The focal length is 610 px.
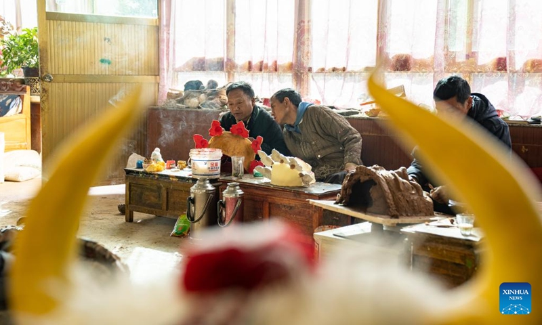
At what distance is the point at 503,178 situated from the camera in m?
0.23

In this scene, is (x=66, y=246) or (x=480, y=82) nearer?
(x=66, y=246)

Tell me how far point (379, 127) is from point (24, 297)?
5.44 m

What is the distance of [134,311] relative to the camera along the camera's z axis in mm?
226

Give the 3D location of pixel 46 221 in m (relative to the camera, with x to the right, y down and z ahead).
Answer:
(-0.09, 0.02, 0.25)

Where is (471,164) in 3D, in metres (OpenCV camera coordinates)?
(0.08, 0.00, 0.23)

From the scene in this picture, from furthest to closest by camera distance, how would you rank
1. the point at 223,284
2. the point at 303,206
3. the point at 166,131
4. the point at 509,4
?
the point at 166,131
the point at 509,4
the point at 303,206
the point at 223,284

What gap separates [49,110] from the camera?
22.9ft

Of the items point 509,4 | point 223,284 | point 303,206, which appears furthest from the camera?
point 509,4

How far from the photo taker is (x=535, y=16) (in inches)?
198

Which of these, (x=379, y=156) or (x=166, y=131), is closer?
(x=379, y=156)

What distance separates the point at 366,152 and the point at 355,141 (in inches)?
23.1

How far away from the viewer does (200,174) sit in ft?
15.9

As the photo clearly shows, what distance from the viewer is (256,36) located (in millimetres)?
7137

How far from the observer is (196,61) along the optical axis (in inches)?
305

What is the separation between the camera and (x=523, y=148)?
477 centimetres

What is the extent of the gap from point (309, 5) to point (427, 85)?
1625 millimetres

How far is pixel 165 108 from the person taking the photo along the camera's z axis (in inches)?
298

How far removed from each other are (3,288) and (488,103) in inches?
143

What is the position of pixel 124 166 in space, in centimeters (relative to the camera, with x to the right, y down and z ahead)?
(-185, 5, 768)

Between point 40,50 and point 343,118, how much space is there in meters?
3.65

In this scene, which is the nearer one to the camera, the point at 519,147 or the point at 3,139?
the point at 519,147

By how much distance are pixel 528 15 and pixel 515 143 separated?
3.68 ft
